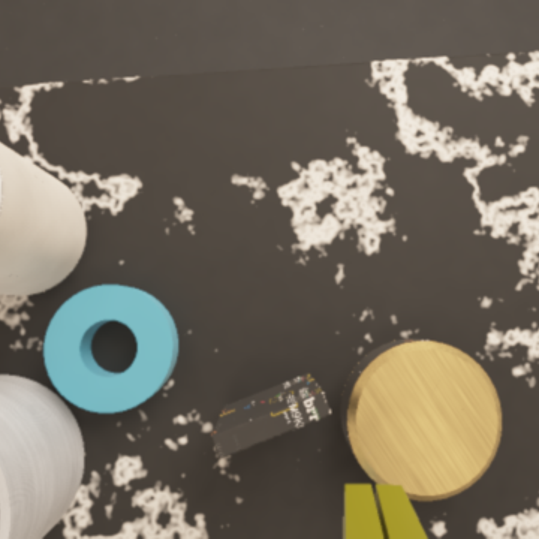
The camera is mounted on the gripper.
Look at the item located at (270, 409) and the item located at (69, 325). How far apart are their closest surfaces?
Around 4 centimetres

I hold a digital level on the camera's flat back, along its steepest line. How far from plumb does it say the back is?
Around 85 degrees

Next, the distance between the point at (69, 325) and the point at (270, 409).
Around 13 centimetres

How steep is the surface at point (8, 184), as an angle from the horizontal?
Around 89 degrees

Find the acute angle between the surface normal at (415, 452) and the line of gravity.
Around 0 degrees

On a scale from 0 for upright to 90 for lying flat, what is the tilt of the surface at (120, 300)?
Around 90 degrees

